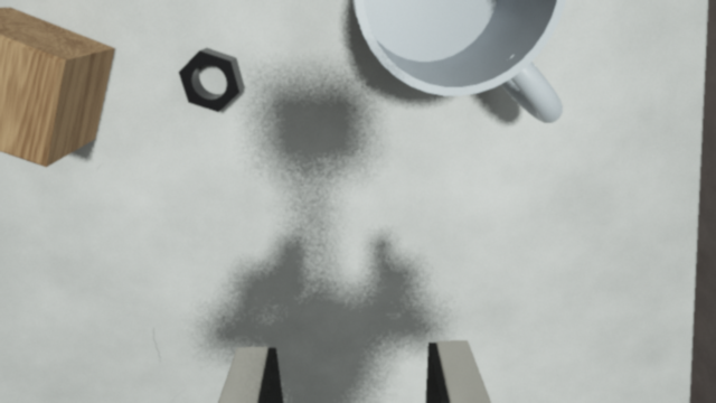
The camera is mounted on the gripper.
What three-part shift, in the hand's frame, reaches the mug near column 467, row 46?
The TCP reaches the mug near column 467, row 46 after a tool-frame translation of 5.7 centimeters right, 5.8 centimeters up and 15.2 centimeters forward.
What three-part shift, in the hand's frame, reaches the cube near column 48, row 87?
The TCP reaches the cube near column 48, row 87 after a tool-frame translation of 12.2 centimeters left, 5.0 centimeters up and 10.6 centimeters forward.
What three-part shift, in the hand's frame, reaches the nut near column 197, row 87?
The TCP reaches the nut near column 197, row 87 after a tool-frame translation of 7.4 centimeters left, 4.0 centimeters up and 14.6 centimeters forward.
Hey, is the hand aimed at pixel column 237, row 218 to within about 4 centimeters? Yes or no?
No.
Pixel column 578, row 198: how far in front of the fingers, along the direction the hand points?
For the fingertips to be even with pixel column 578, row 198, the arm must advance 15.1 centimeters.
